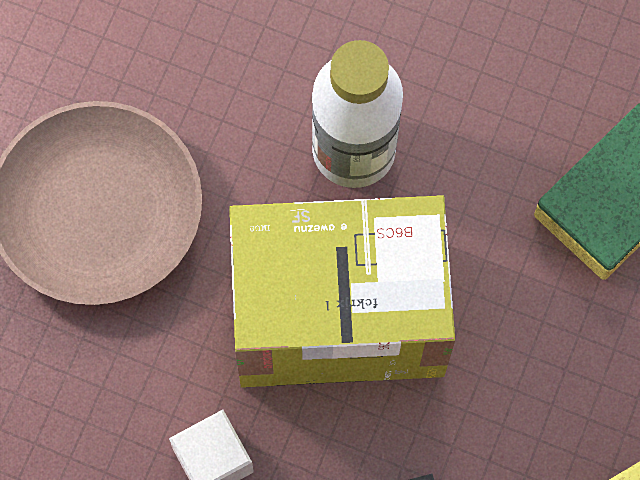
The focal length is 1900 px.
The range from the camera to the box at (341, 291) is 98 cm.
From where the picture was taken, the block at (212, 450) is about 100 cm away.
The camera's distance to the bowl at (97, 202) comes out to 107 cm.
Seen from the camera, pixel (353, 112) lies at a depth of 99 cm.
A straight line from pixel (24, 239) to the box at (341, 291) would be 20 cm long.
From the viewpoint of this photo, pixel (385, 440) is 104 cm away.
